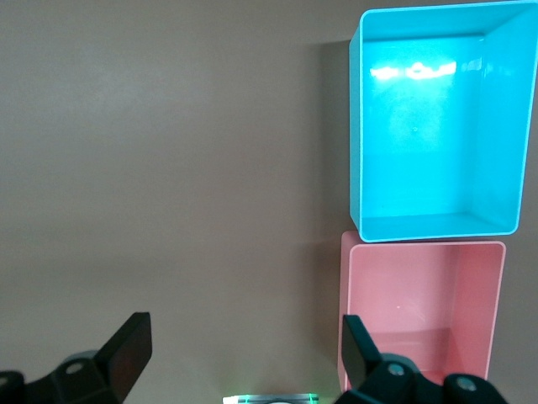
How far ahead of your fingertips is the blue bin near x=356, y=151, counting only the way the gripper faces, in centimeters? 30.2 centimeters
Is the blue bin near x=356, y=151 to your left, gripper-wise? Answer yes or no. no
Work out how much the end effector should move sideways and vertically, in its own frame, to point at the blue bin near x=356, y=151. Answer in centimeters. 13.3 centimeters to the right, then 9.7 centimeters up
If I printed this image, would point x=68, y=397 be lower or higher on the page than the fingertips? lower
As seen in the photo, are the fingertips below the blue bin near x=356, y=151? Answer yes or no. yes
